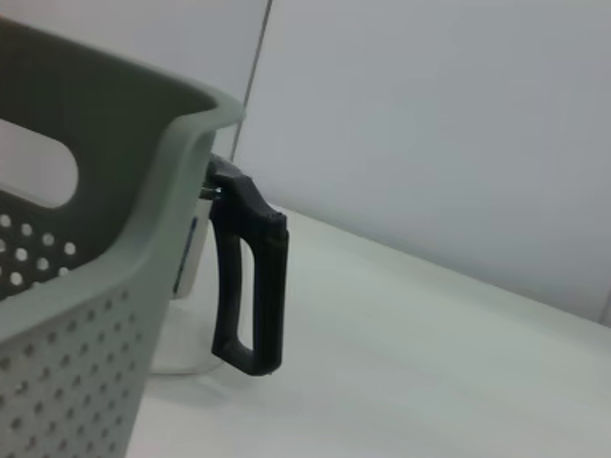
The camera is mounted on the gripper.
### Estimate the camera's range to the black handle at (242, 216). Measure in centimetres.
About 51.4 centimetres.

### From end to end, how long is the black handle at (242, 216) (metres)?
My estimate is 0.109 metres.

